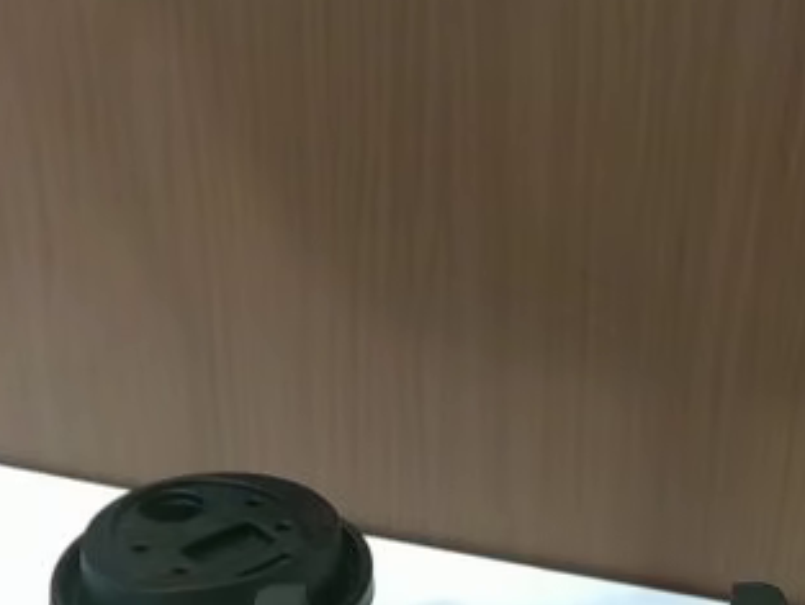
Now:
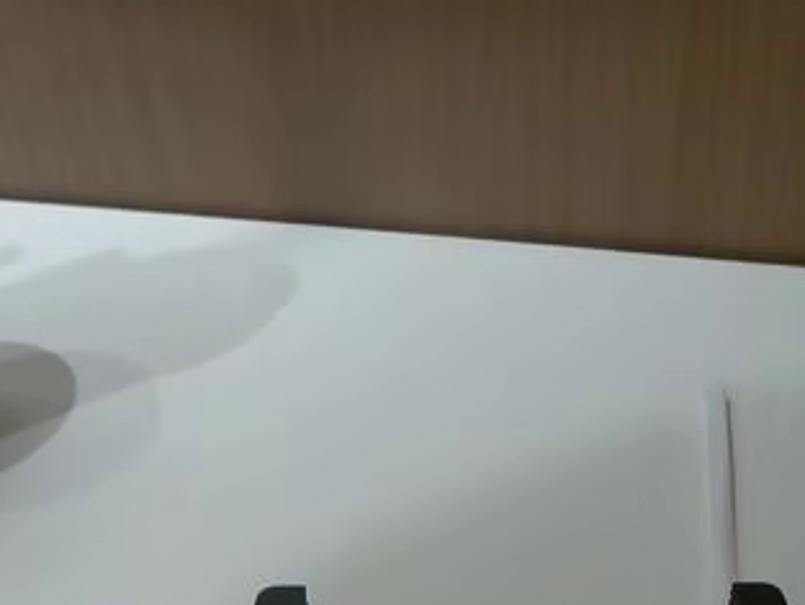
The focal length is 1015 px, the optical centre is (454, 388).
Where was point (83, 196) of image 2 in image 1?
[408, 534]
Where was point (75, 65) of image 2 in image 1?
[439, 404]
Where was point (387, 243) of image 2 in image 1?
out of view
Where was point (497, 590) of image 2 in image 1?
out of view
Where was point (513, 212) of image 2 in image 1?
out of view
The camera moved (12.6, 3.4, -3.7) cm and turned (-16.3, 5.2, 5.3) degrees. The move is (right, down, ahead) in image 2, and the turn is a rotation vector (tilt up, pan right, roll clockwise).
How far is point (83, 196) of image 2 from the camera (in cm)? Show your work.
In image 1: (408, 534)
Lens distortion: small
Corrected for the turn = (408, 534) rotated by (16.3, -5.2, -5.3) degrees = (315, 252)
Shift in x = 315 - 83 = 232 px
Pixels from centre = 315 - 454 = -139 px
Depth = (focal length · move right - pixels from centre · move ahead) / shift = (1015 · 12.6 - (-139) · (-3.7)) / 232 = (12789 - 514.3) / 232 = 12274.7 / 232 = 52.9 cm
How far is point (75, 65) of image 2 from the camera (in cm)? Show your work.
In image 1: (439, 404)
Lens distortion: small
Corrected for the turn = (439, 404) rotated by (16.3, -5.2, -5.3) degrees = (331, 114)
Shift in x = 331 - 75 = 256 px
Pixels from centre = 331 - 454 = -123 px
Depth = (focal length · move right - pixels from centre · move ahead) / shift = (1015 · 12.6 - (-123) · (-3.7)) / 256 = (12789 - 455.1) / 256 = 12333.9 / 256 = 48.2 cm
